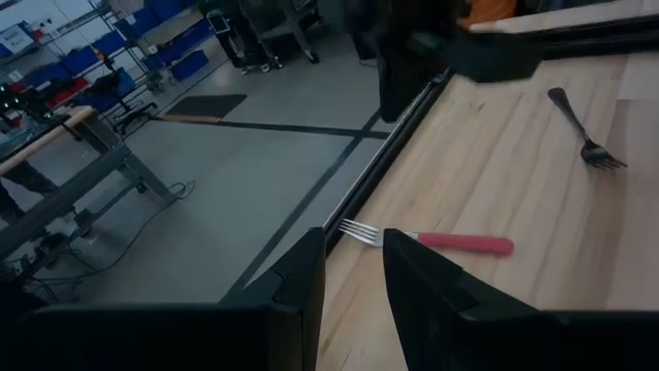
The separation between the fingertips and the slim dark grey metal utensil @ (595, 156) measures 39.6 cm.
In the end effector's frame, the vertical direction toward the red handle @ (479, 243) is down.
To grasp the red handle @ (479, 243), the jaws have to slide right.
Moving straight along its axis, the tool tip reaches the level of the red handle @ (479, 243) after 21.6 cm.
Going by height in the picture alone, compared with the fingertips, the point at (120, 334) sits lower.
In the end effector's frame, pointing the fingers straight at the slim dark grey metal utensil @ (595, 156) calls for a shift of 28.8 cm to the right and 3.8 cm down.
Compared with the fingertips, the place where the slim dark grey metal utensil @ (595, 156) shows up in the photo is higher.
